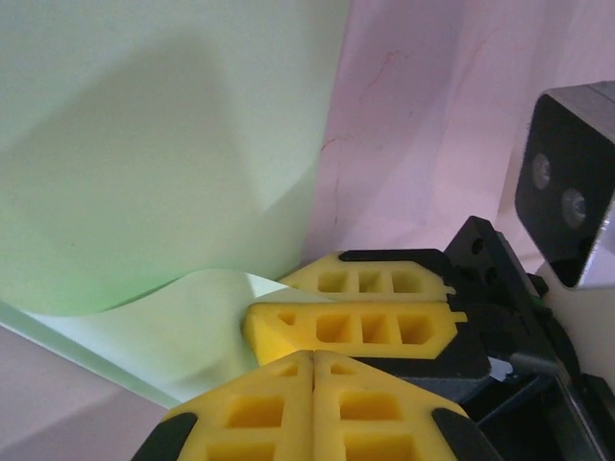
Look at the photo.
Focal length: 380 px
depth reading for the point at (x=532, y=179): 4.3 inches
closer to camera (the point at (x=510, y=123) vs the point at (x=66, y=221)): the point at (x=66, y=221)
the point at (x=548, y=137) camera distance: 3.9 inches
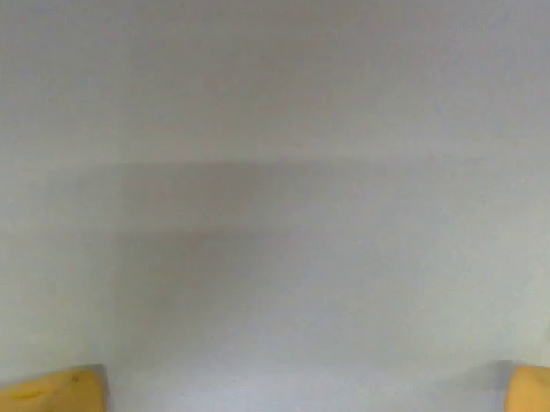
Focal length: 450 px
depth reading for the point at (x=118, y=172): 3.3 inches
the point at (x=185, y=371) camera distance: 3.8 inches
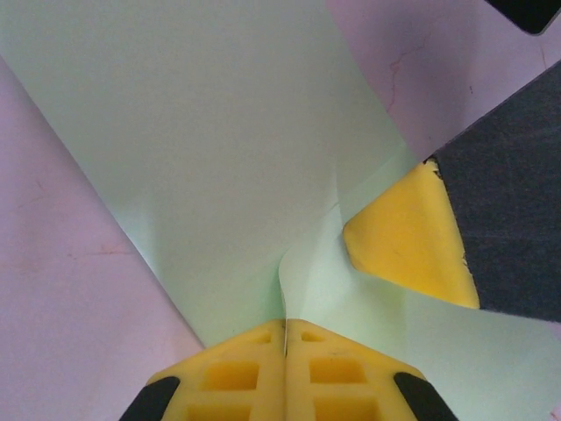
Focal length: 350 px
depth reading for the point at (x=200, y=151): 3.9 inches
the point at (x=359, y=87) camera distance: 5.0 inches
